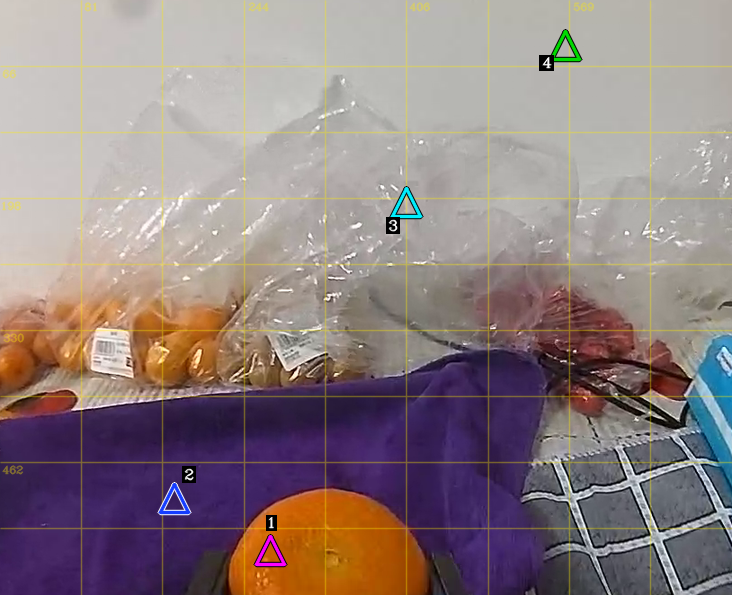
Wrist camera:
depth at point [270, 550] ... 0.096 m.
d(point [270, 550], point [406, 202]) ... 0.262 m.
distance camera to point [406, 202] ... 0.331 m.
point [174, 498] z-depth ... 0.303 m.
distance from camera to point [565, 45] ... 0.403 m.
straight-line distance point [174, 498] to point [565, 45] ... 0.444 m.
